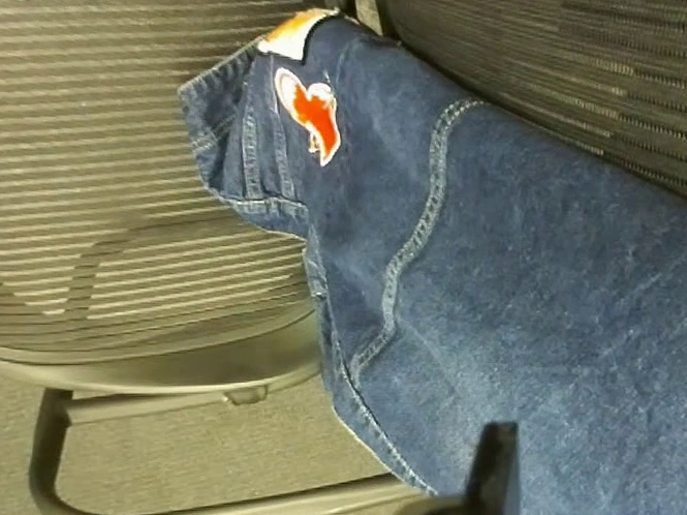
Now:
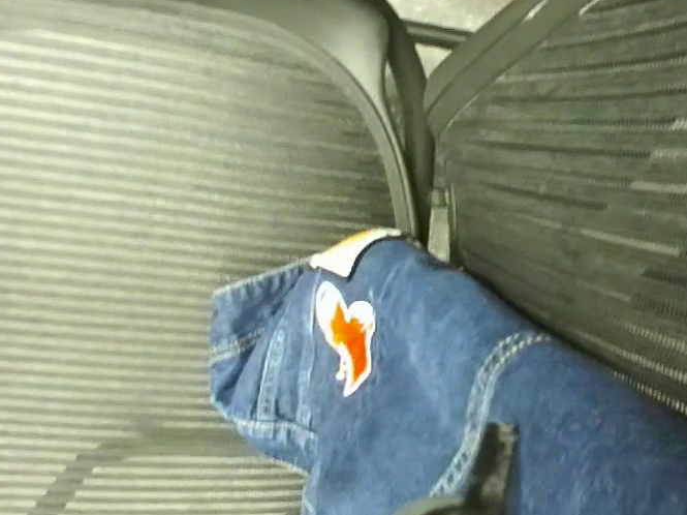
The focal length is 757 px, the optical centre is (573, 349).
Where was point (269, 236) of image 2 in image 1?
[209, 25]
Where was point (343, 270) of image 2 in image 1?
[295, 54]
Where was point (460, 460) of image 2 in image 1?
[431, 203]
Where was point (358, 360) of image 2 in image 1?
[327, 134]
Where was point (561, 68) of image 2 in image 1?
out of view
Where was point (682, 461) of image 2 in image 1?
[580, 180]
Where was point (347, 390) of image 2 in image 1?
[323, 161]
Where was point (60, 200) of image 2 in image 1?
[7, 19]
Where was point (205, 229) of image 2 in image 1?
[149, 27]
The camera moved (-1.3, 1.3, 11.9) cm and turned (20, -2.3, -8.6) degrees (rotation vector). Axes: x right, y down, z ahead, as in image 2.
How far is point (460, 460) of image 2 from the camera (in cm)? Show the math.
Match in image 1: (431, 203)
Lens distortion: small
With the camera's turn undone = (431, 203) rotated by (-20, 2.3, 8.6) degrees = (467, 452)
Disparity in y = 452 − 460 = -8 px, too small to triangulate
Depth by eye ≈ 33.9 cm
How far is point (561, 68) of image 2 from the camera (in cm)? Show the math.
Match in image 1: out of view, so can't triangulate
Depth by eye ≈ 28.7 cm
